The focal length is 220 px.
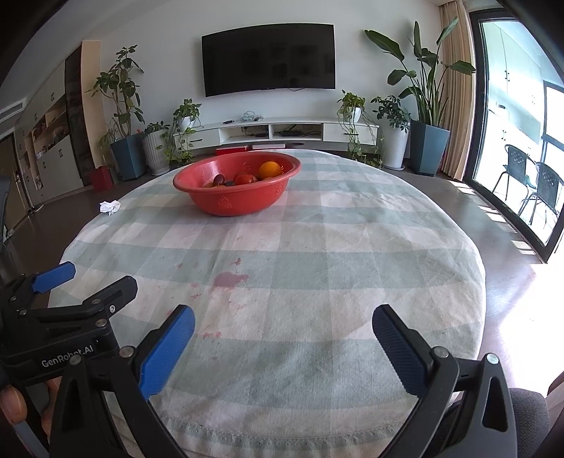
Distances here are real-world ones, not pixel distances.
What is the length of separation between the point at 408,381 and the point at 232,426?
105 mm

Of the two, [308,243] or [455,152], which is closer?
[308,243]

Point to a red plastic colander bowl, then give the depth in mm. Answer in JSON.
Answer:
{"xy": [232, 204], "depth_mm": 265}

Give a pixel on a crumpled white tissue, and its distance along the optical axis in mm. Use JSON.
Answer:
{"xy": [110, 206], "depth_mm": 329}

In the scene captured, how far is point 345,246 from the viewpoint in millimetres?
238

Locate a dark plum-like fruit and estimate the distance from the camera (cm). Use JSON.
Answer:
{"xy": [219, 179], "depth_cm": 32.8}

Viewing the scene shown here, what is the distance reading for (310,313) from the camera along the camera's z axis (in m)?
0.171

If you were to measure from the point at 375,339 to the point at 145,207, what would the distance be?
1.336ft

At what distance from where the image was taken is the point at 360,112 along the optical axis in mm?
1651

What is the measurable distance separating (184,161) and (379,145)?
1.966 m

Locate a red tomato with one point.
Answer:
(245, 178)

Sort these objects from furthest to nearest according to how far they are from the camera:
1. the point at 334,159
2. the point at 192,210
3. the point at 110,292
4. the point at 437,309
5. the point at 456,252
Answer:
the point at 334,159, the point at 192,210, the point at 456,252, the point at 437,309, the point at 110,292

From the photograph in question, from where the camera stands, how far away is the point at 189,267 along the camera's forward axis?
22.0 centimetres

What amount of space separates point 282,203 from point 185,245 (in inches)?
6.10

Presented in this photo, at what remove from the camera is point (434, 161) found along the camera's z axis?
67.37 inches

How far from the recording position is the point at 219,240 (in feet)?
0.839

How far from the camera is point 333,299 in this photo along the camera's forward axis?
0.180 m

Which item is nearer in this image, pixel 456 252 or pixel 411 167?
pixel 456 252

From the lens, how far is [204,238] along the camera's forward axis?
26.2 centimetres

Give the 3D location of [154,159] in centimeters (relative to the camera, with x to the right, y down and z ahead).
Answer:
(-140.2, -92.3, 191.8)

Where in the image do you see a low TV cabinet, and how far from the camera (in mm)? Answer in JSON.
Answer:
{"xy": [278, 132], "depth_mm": 2013}

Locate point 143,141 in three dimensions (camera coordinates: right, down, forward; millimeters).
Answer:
(-1503, -1117, 1777)
